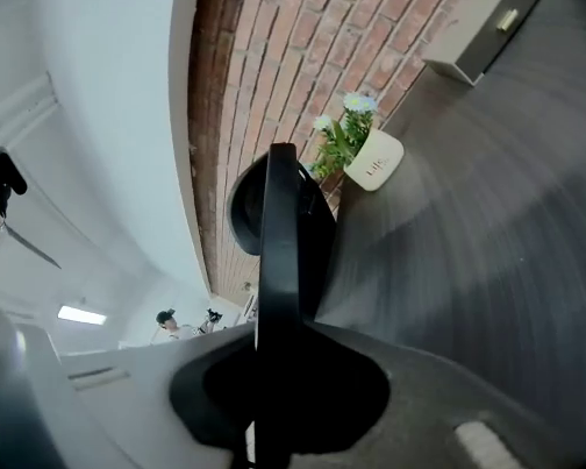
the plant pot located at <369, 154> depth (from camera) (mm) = 305
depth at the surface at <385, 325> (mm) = 177
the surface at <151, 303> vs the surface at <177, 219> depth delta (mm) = 1670
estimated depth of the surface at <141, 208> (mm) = 1121
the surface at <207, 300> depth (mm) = 3355
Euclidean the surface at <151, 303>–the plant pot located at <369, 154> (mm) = 4020
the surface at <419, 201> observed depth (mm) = 215
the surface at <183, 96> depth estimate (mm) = 460
